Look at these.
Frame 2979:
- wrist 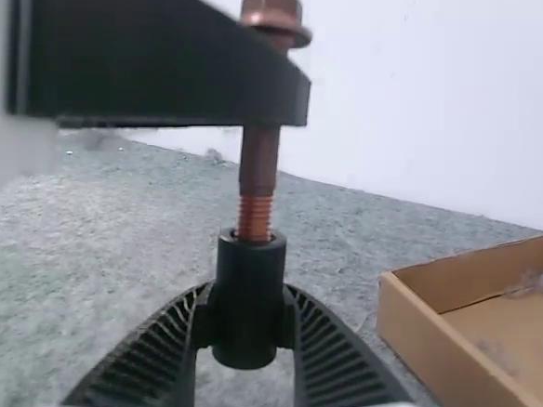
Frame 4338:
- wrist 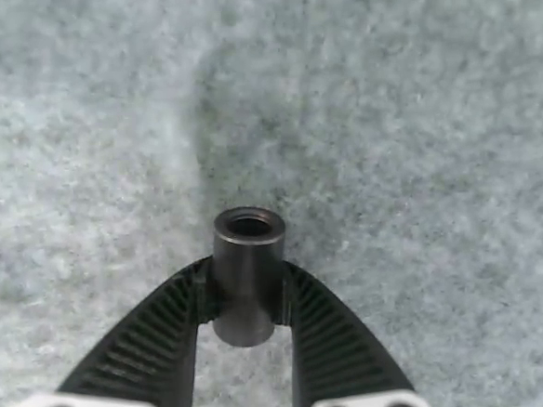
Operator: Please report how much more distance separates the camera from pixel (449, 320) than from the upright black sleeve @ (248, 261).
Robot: 3.1 centimeters
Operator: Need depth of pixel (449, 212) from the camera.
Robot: 12.7 centimeters
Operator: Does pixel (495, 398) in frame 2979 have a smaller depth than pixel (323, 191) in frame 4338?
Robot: nope
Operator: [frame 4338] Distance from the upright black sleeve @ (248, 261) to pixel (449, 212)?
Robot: 6.4 centimeters
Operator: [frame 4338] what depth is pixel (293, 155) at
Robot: 12.2 centimeters
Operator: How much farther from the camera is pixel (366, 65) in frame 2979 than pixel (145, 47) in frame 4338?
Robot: 29.5 centimeters
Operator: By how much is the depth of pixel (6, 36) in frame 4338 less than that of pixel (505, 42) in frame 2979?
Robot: 23.6 centimeters
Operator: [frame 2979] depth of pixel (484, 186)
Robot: 39.8 centimeters
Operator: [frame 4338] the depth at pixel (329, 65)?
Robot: 11.5 centimeters
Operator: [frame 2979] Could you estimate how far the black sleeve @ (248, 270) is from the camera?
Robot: 11.1 centimeters
